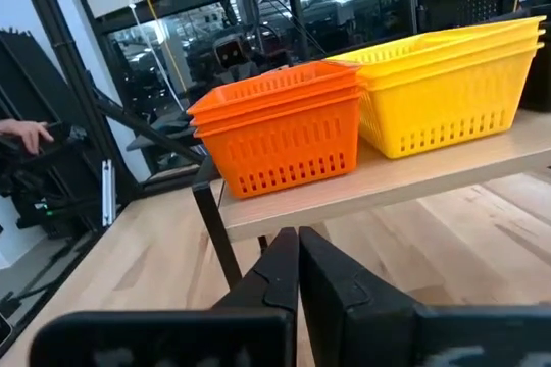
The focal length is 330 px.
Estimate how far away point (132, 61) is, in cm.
298.7
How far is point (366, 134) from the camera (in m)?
0.26
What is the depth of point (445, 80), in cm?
21.0
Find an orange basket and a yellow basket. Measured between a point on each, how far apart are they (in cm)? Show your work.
Orange basket: pixel (276, 120), depth ≈ 20.9 cm
Yellow basket: pixel (439, 101), depth ≈ 21.8 cm
Gap in the image plane ≈ 10.9 cm
Depth gap = 21.8 − 20.9 = 0.9 cm
Total distance = √(gap in the image plane² + depth gap²) = √(10.9² + 0.9²) = 10.9 cm
